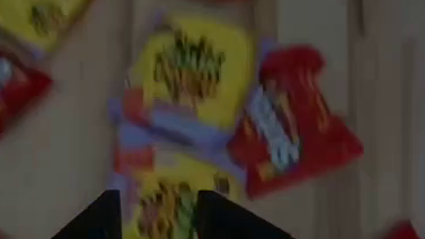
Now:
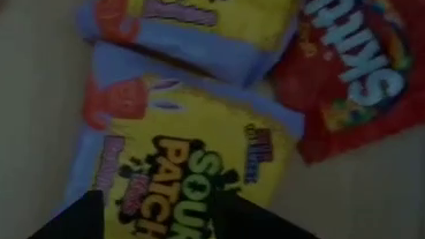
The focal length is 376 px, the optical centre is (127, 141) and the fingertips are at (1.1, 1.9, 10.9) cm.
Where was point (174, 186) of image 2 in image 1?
[172, 211]
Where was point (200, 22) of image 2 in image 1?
[187, 114]
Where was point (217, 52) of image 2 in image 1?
[197, 131]
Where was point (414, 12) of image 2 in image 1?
[300, 115]
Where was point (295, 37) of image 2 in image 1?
[241, 124]
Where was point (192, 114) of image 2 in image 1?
[182, 169]
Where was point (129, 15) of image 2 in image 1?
[144, 108]
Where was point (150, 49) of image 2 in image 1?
[155, 128]
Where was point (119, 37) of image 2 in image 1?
[137, 120]
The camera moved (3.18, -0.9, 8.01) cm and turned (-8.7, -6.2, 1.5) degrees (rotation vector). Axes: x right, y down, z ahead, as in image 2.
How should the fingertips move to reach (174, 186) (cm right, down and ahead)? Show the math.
Same point in image 1: (172, 211)
Lens distortion: small
Without the rotation = (172, 211) rotated by (8.7, 6.2, -1.5) degrees = (214, 152)
Disparity in x = 214 - 174 = 40 px
Pixels from centre = 214 - 127 = 87 px
Depth = (focal length × move right - pixels from centre × move ahead) / disparity = (376 × 3.18 - 87 × 8.01) / 40 = (1195.68 - 696.87) / 40 = 498.81 / 40 = 12.5 cm
Right of the camera = (x - centre x) × depth / focal length = (174 - 127) × 12.5 / 376 = 1.6 cm
Down from the camera = (y - centre y) × depth / focal length = (186 - 141) × 12.5 / 376 = 1.5 cm
From the fingertips = (right, down, depth) - fingertips = (1.6, 1.5, 12.5) - (1.1, 1.9, 10.9) = (0.5, -0.4, 1.6) cm
Would the fingertips close on that exact spot? no
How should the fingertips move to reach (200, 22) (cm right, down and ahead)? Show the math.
Same point in image 1: (187, 114)
Lens distortion: small
Without the rotation = (187, 114) rotated by (8.7, 6.2, -1.5) degrees = (230, 52)
Disparity in x = 230 - 200 = 30 px
Pixels from centre = 230 - 127 = 103 px
Depth = (focal length × move right - pixels from centre × move ahead) / disparity = (376 × 3.18 - 103 × 8.01) / 30 = (1195.68 - 825.03) / 30 = 370.65 / 30 = 12.4 cm
Right of the camera = (x - centre x) × depth / focal length = (200 - 127) × 12.4 / 376 = 2.4 cm
Down from the camera = (y - centre y) × depth / focal length = (22 - 141) × 12.4 / 376 = -3.9 cm
From the fingertips = (right, down, depth) - fingertips = (2.4, -3.9, 12.4) - (1.1, 1.9, 10.9) = (1.3, -5.8, 1.5) cm
Would the fingertips close on that exact spot? no
